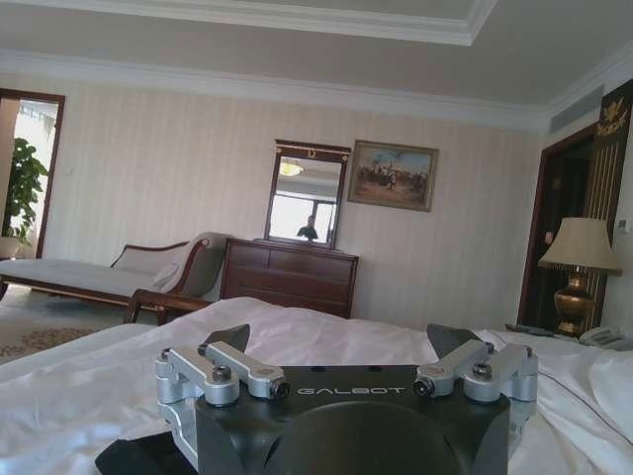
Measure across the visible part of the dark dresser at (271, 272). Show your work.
Real size ≈ 111.8 cm
Endpoints: (224, 265), (353, 285)
Apparent size = √((353 − 224)² + (285 − 265)²) = 131 px
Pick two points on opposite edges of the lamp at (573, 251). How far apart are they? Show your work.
Real size ≈ 56.2 cm
Endpoints: (564, 218), (591, 309)
Apparent size = √((591 − 564)² + (309 − 218)²) = 95 px
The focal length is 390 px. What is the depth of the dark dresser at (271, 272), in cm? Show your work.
Depth = focal length × real size ÷ apparent size = 390 × 111.8 ÷ 131 = 332.8 cm
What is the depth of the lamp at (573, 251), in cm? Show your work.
Depth = focal length × real size ÷ apparent size = 390 × 56.2 ÷ 95 = 230.7 cm
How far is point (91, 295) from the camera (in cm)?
324.1
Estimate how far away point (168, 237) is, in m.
3.86
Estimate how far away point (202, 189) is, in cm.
384.7
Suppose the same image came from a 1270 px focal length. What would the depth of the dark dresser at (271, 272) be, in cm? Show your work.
Depth = focal length × real size ÷ apparent size = 1270 × 111.8 ÷ 131 = 1083.9 cm
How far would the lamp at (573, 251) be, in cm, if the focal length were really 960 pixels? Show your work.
Depth = focal length × real size ÷ apparent size = 960 × 56.2 ÷ 95 = 567.9 cm
